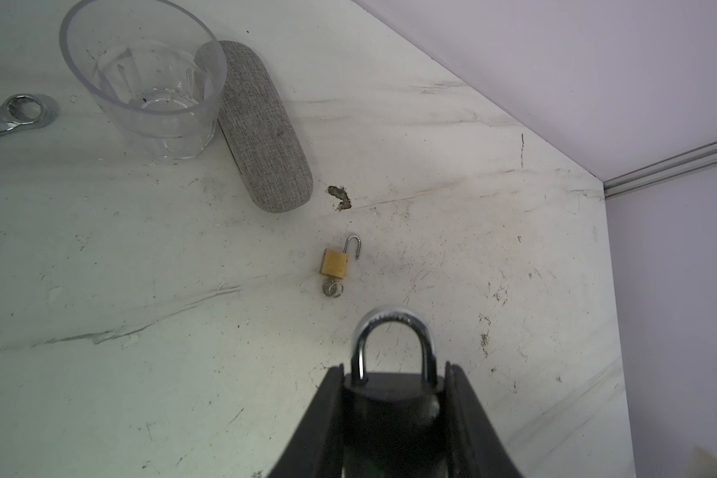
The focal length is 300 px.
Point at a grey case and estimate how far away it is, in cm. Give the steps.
Location: (261, 126)
Edges: (225, 138), (286, 112)
Size in the image = √((286 − 225)² + (138 − 112)²) = 66 px
Real size ≈ 5.9 cm
Depth = focal length × real size ÷ size in the image = 300 × 5.9 ÷ 66 = 26.8 cm
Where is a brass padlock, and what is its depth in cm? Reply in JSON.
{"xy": [334, 262], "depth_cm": 30.0}
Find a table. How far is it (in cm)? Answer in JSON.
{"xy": [119, 277], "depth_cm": 22.3}
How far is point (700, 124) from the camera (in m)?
0.532
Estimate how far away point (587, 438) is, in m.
0.441
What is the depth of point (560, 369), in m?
0.448
